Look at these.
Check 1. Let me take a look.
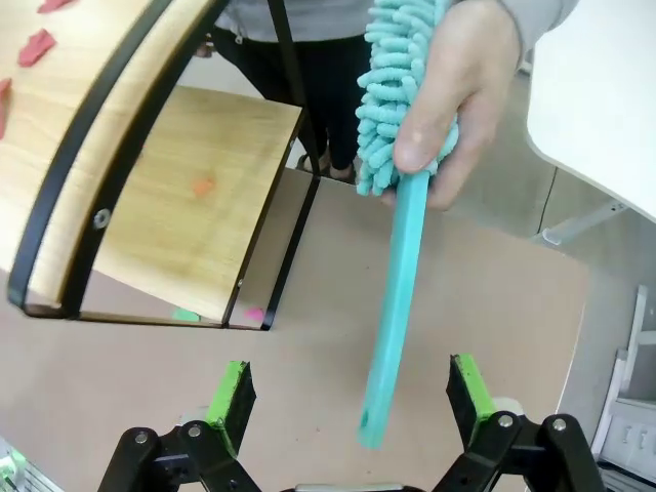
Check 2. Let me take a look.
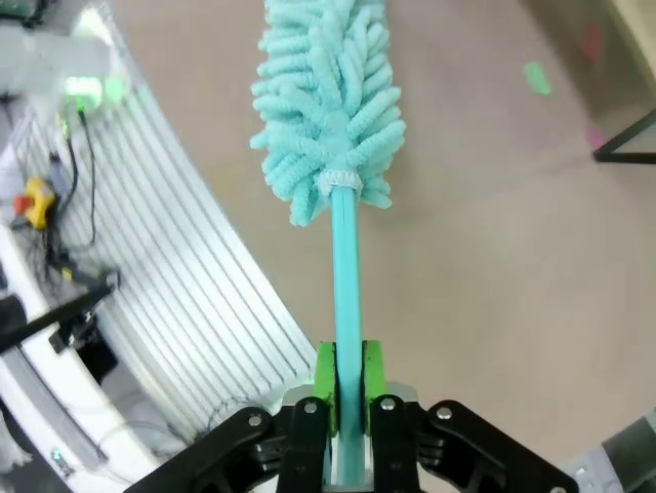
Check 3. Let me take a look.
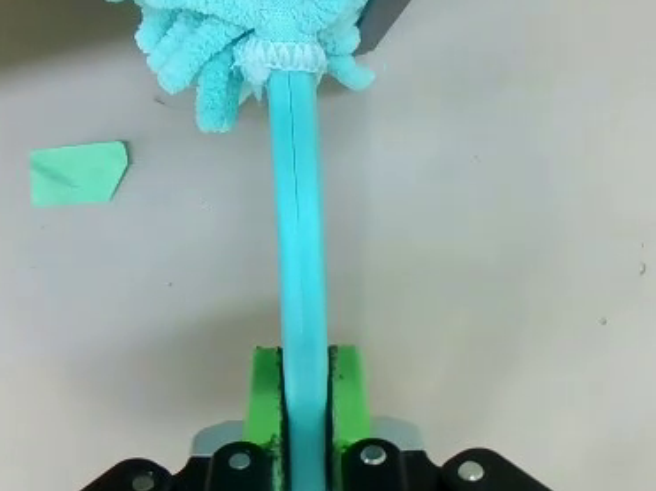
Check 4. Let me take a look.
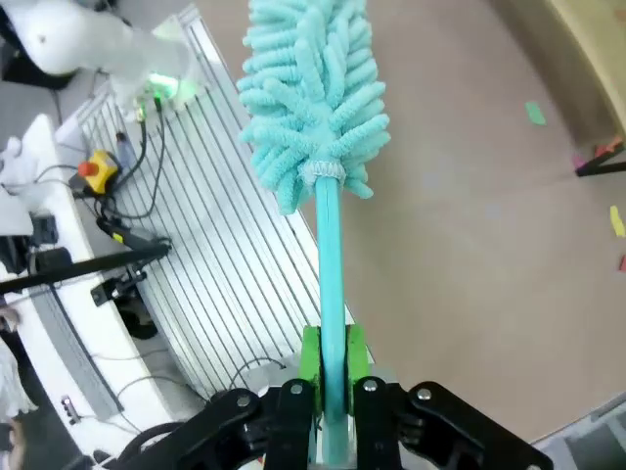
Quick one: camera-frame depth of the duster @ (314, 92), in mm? About 137 millimetres
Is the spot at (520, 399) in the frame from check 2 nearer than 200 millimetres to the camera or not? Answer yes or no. No
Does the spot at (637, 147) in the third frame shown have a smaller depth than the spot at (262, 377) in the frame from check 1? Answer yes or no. Yes
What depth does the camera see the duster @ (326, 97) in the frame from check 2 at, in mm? About 132 millimetres
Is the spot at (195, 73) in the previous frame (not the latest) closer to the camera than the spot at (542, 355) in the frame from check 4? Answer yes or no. Yes
